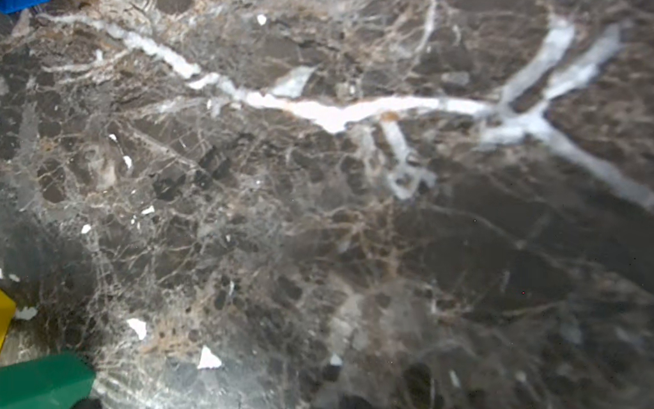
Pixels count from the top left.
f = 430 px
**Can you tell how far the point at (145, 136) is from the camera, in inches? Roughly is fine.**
~6in

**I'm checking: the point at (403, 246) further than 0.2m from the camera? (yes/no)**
no

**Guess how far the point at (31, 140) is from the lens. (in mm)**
~158mm

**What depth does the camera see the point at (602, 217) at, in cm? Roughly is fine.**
~12cm

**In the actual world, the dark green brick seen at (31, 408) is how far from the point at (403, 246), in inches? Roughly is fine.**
~5in

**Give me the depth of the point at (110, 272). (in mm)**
~143mm

